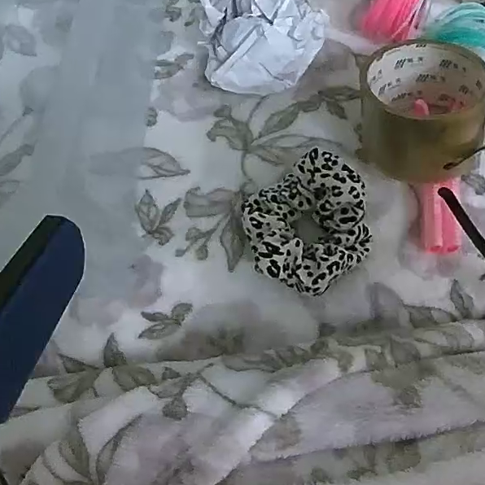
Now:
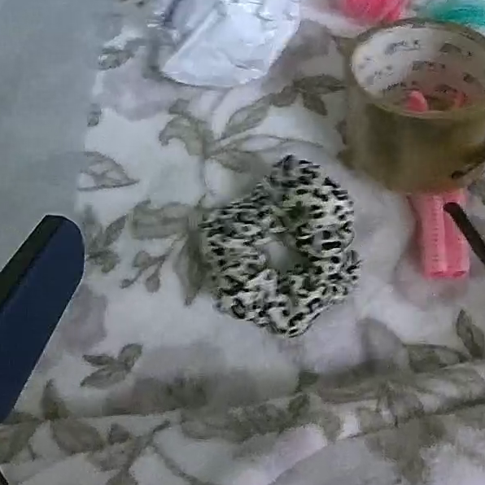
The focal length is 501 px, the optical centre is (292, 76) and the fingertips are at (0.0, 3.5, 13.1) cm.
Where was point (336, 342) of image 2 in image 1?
[351, 301]
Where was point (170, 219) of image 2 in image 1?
[216, 201]
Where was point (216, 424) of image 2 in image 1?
[253, 360]
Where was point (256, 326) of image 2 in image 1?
[286, 286]
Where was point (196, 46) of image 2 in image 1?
[239, 61]
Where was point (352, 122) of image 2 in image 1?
[367, 125]
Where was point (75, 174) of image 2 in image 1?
[135, 166]
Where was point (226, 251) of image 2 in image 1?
[263, 224]
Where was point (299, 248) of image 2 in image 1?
[322, 223]
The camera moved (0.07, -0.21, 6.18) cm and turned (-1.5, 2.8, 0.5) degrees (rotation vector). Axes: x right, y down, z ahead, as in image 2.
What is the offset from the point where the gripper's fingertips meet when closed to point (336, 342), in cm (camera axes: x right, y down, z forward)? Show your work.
Same point in image 1: (351, 301)
Lens distortion: too large to triangulate
Depth ≈ 21.7 cm
Right of the camera ≈ 2.1 cm
Down from the camera ≈ 12.9 cm
From the fingertips = (right, down, depth) - fingertips = (2.1, 12.9, 21.7) - (0.0, 3.5, 13.1) = (2.1, 9.4, 8.6) cm
Between the fingers? no
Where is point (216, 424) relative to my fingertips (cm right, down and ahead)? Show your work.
Same point in image 1: (253, 360)
Lens distortion: too large to triangulate
Depth ≈ 16.1 cm
Right of the camera ≈ -3.0 cm
Down from the camera ≈ 13.7 cm
From the fingertips = (right, down, depth) - fingertips = (-3.0, 13.7, 16.1) - (0.0, 3.5, 13.1) = (-3.0, 10.2, 3.0) cm
Between the fingers? no
